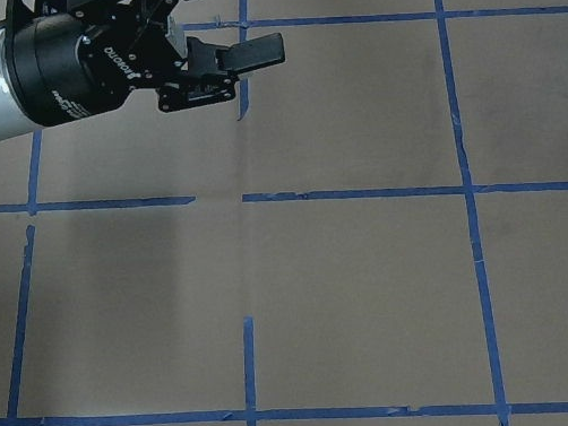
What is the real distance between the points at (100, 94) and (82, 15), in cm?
6.2
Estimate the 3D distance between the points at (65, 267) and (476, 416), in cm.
45.3
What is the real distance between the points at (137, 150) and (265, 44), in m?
0.38
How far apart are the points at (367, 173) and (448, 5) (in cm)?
26.0
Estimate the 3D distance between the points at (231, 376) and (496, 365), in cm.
26.7
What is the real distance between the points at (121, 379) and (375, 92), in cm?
43.8
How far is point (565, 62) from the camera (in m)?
0.94
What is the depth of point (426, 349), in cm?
80.4
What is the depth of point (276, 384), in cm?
79.6
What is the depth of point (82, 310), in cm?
84.0
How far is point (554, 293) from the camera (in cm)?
82.0
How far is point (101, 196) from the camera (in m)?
0.90
